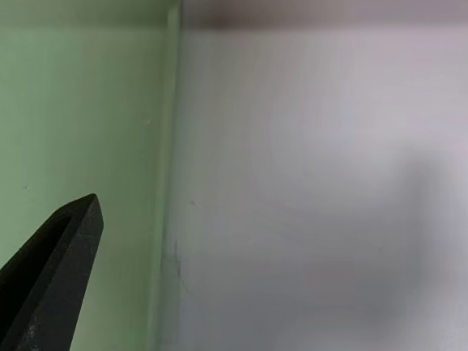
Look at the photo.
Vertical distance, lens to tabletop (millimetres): 185
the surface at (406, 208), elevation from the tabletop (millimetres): 0
